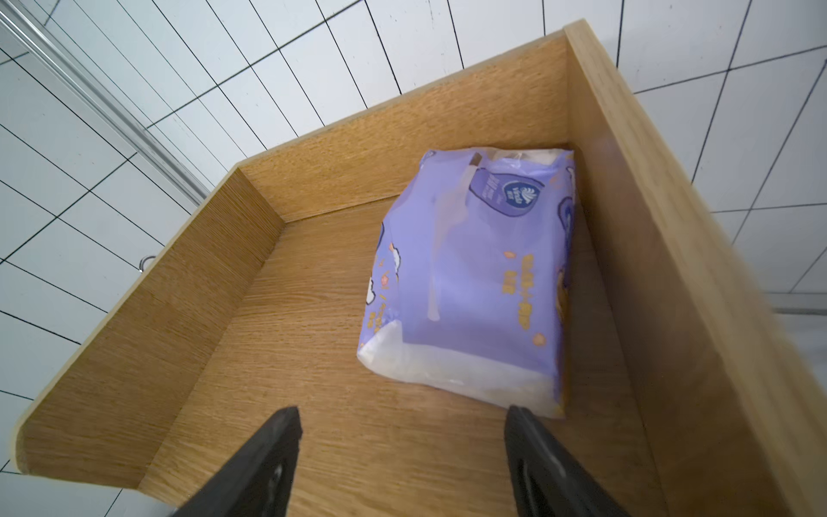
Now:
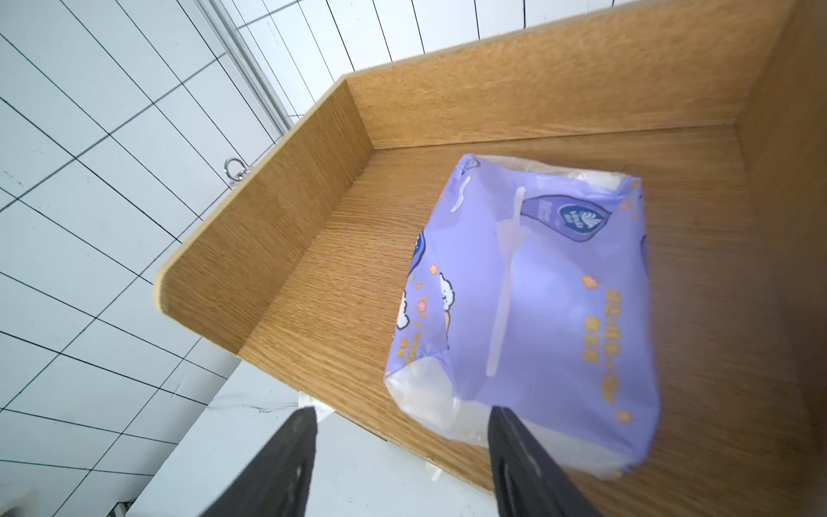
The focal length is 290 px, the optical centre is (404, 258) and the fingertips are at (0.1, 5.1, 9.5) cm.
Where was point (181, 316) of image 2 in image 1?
[51, 469]
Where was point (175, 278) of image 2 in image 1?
[36, 428]
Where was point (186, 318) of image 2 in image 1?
[58, 469]
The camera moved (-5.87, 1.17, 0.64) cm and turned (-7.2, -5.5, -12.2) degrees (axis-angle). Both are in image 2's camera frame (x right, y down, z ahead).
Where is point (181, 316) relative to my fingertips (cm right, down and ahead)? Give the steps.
Match in image 1: (51, 469)
Lens distortion: small
Corrected for the turn = (51, 469) rotated by (7.2, 5.5, 12.2) degrees = (104, 338)
Disparity in x = 104 − 181 = -77 px
Pixels from centre = 104 − 404 = -300 px
Depth = (focal length × move right − pixels from centre × move ahead) / disparity = (290 × (-5.87) − (-300) × 0.64) / (-77) = (-1702.3 − (-192)) / (-77) = -1510.3 / (-77) = 19.6 cm
Right of the camera ≈ -15.1 cm
Down from the camera ≈ 3.7 cm
Offset = (right, down, depth) − fingertips = (-15.1, 3.7, 19.6) − (0.1, 5.1, 9.5) = (-15.2, -1.4, 10.1) cm
Would the fingertips close on that exact spot? no
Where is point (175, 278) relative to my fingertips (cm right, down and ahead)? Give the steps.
Match in image 1: (36, 428)
Lens distortion: small
Corrected for the turn = (36, 428) rotated by (7.2, 5.5, 12.2) degrees = (95, 303)
Disparity in x = 95 − 175 = -80 px
Pixels from centre = 95 − 404 = -309 px
Depth = (focal length × move right − pixels from centre × move ahead) / disparity = (290 × (-5.87) − (-309) × 0.64) / (-80) = (-1702.3 − (-197.76)) / (-80) = -1504.54 / (-80) = 18.8 cm
Right of the camera = (x − centre x) × depth / focal length = (175 − 404) × 18.8 / 290 = -14.8 cm
Down from the camera = (y − centre y) × depth / focal length = (278 − 258) × 18.8 / 290 = 1.3 cm
Offset = (right, down, depth) − fingertips = (-14.8, 1.3, 18.8) − (0.1, 5.1, 9.5) = (-14.9, -3.8, 9.3) cm
Would the fingertips close on that exact spot? no
